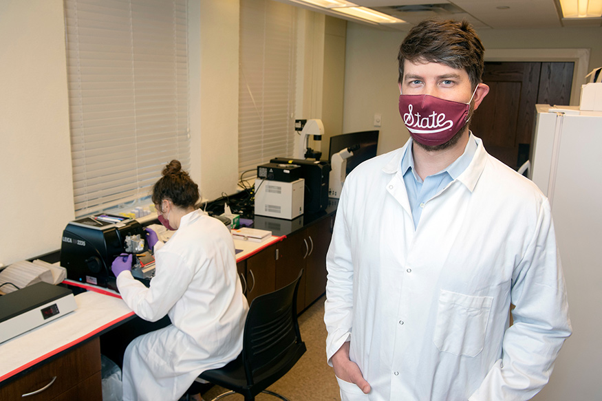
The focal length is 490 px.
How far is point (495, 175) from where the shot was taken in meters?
1.24

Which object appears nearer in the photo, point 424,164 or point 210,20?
point 424,164

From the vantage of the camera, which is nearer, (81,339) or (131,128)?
(81,339)

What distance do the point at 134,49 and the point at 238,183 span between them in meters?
1.39

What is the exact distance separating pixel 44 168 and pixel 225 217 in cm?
110

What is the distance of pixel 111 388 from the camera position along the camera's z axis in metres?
2.26

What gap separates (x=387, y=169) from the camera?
4.43ft

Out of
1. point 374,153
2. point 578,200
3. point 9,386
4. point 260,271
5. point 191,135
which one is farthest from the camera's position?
point 374,153

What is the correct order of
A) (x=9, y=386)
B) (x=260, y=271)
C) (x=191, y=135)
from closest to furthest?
1. (x=9, y=386)
2. (x=260, y=271)
3. (x=191, y=135)

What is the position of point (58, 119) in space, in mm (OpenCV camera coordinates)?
(-1241, -416, 2514)

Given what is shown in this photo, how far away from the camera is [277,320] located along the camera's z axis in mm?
2215

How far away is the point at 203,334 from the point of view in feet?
6.94

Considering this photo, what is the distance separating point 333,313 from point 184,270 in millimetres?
829

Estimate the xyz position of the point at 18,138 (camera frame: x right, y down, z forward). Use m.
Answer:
(-1.35, -0.30, 2.34)

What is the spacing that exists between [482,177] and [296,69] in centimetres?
378

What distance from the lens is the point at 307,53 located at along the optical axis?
478cm

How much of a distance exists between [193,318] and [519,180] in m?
1.48

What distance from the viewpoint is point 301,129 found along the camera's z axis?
4.28m

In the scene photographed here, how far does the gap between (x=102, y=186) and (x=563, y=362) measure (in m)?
2.64

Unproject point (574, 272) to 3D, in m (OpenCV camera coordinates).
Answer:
(1.16, 0.30, 2.08)

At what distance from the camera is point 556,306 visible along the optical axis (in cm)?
119

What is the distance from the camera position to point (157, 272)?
207cm
